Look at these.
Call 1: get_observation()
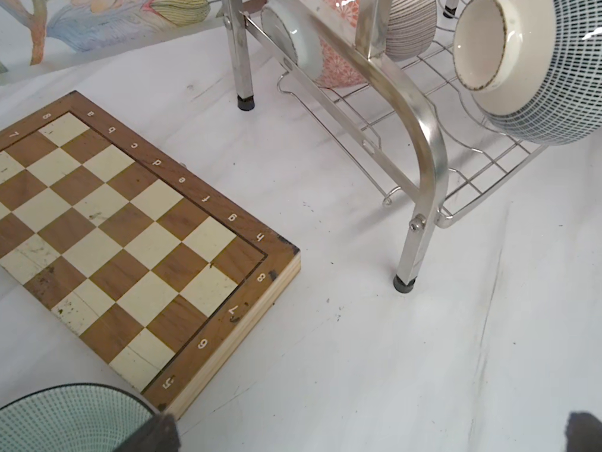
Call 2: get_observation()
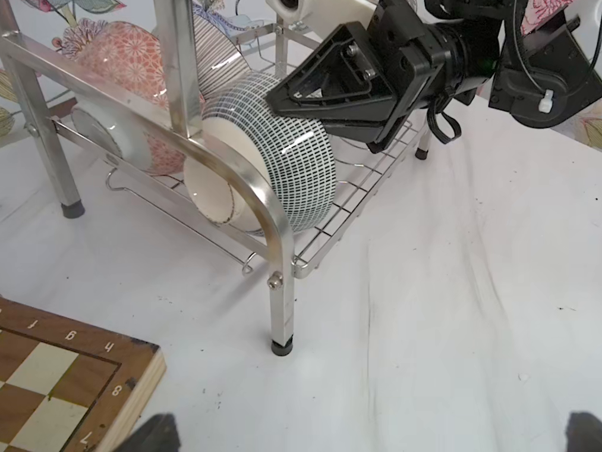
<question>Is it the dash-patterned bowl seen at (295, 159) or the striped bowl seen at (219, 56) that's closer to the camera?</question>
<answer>The dash-patterned bowl sits closer.</answer>
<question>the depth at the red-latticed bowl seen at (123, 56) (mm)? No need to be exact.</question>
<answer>Looks like 297 mm.</answer>
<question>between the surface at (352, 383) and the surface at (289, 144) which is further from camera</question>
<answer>the surface at (352, 383)</answer>
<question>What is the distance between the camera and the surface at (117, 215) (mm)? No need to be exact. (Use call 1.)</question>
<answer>308 mm or so.</answer>
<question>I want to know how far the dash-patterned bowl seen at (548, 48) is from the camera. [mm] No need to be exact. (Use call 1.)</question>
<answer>That's 181 mm.</answer>
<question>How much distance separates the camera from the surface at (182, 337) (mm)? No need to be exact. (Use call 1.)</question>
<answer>261 mm, roughly.</answer>
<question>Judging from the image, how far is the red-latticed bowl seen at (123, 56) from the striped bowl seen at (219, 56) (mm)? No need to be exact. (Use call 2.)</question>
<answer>They're about 73 mm apart.</answer>
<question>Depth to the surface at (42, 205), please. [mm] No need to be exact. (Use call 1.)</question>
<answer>About 313 mm.</answer>
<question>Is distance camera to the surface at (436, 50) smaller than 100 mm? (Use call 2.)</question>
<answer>No</answer>
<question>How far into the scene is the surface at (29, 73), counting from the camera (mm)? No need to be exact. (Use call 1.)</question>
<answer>The surface at (29, 73) sits about 464 mm away.</answer>
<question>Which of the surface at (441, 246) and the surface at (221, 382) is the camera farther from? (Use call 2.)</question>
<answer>The surface at (441, 246) is farther.</answer>
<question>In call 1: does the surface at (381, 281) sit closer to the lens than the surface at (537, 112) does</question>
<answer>No</answer>
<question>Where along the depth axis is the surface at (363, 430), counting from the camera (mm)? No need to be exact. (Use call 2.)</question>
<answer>It's about 283 mm away.</answer>
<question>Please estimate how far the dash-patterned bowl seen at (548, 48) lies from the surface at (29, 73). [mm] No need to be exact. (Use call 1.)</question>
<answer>Just about 491 mm.</answer>
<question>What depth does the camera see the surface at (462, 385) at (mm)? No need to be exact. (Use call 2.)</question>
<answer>It's about 305 mm away.</answer>
